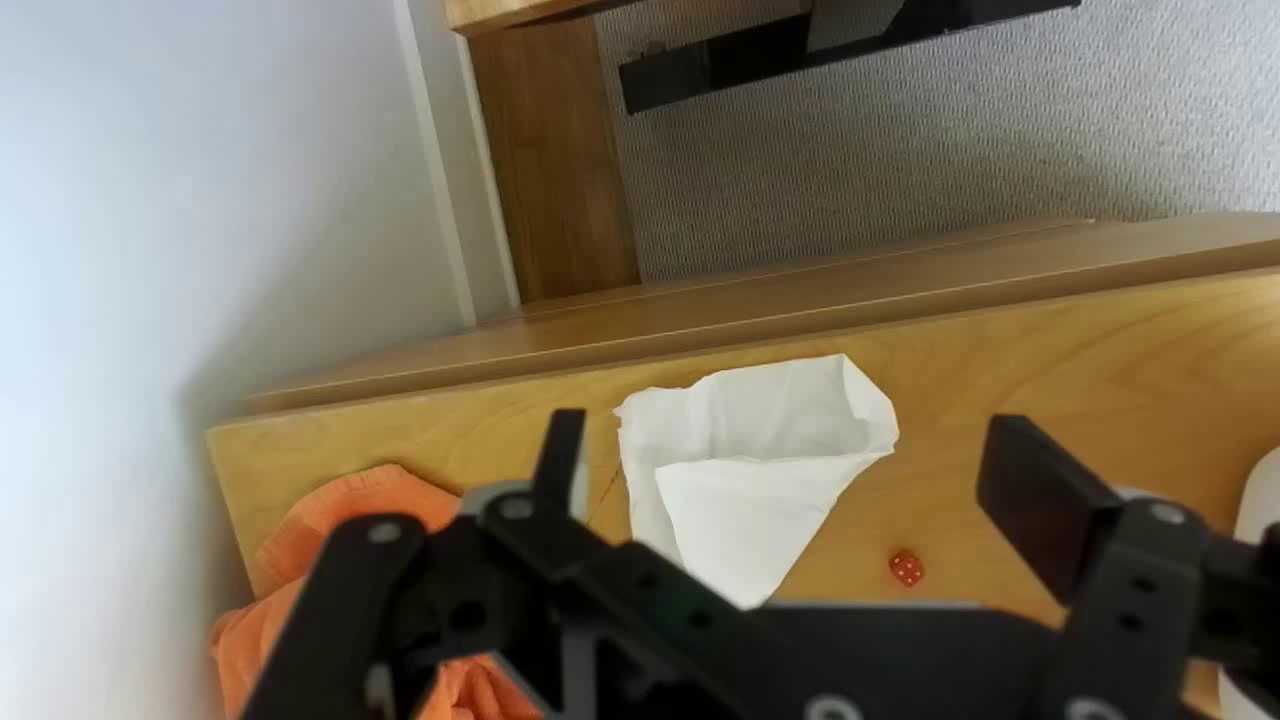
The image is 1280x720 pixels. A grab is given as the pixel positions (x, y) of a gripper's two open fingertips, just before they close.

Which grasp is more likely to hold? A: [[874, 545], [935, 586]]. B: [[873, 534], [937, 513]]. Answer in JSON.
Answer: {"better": "A", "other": "misses"}

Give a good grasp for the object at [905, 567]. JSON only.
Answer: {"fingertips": [[872, 572], [938, 558]]}

